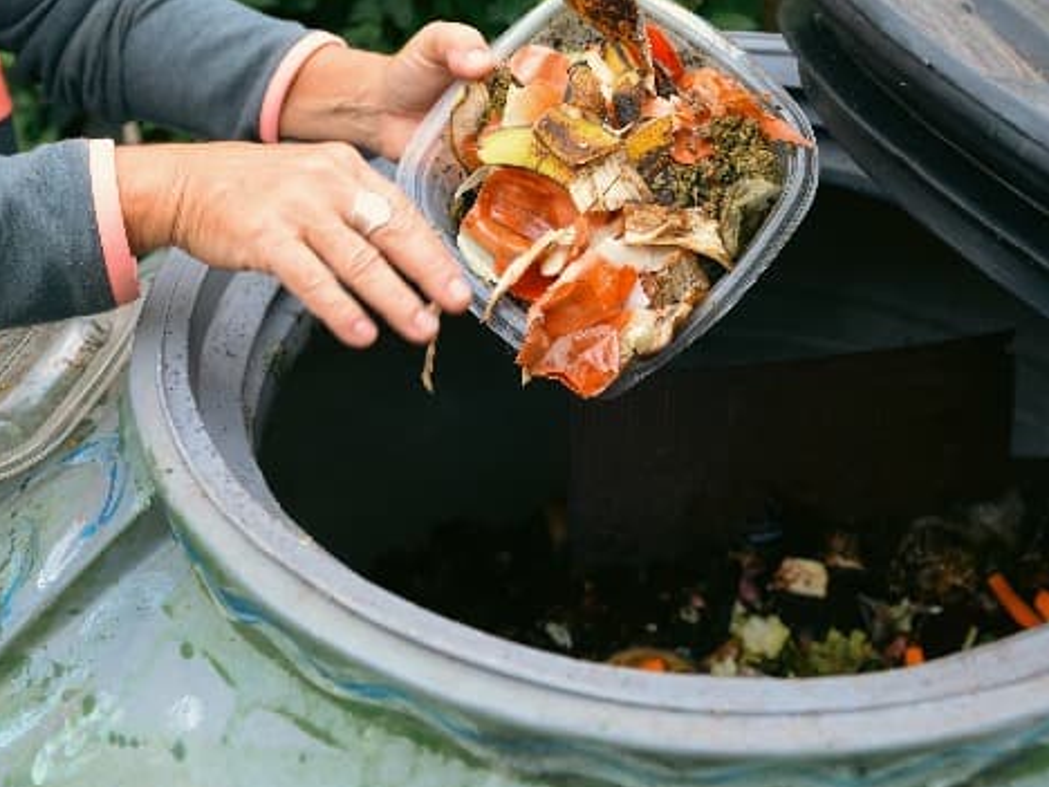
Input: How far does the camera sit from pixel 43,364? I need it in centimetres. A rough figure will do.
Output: 111 centimetres.
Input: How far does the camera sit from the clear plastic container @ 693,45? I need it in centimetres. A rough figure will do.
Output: 113 centimetres.
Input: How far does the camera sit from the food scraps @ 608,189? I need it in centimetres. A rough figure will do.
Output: 105 centimetres.
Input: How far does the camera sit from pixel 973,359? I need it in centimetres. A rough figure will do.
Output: 129 centimetres.
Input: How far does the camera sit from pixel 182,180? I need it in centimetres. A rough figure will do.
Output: 101 centimetres.
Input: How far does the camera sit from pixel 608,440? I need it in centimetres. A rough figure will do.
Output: 124 centimetres.
